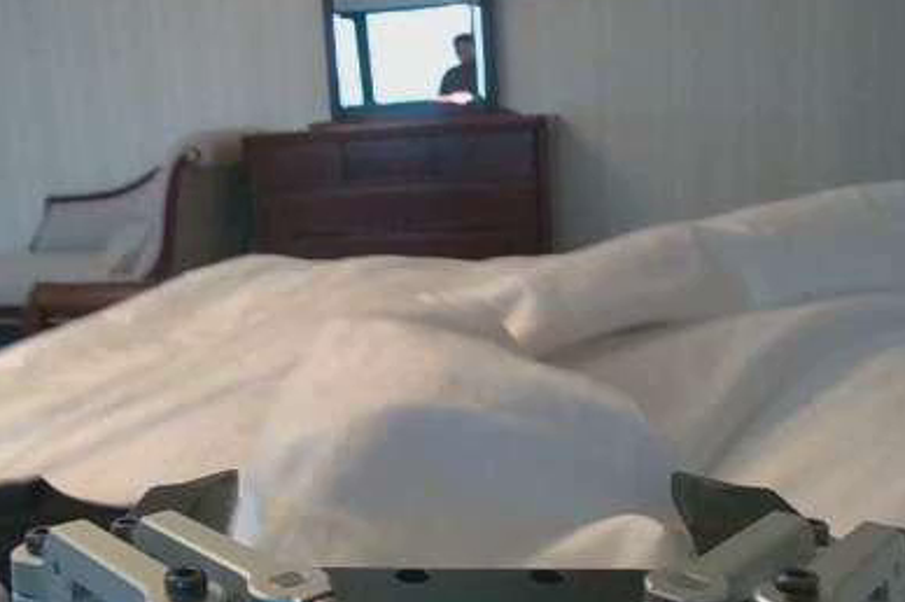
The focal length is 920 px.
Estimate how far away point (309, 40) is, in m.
3.851
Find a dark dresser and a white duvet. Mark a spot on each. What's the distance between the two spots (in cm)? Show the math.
Dark dresser: pixel (442, 185), depth ≈ 335.1 cm
White duvet: pixel (831, 348), depth ≈ 64.8 cm
Gap across the image ≈ 43.7 cm
Depth gap = 335.1 − 64.8 = 270.3 cm
Distance = √(gap across the image² + depth gap²) = √(43.7² + 270.3²) = 273.8 cm
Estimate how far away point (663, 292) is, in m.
0.643
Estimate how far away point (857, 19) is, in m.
3.386
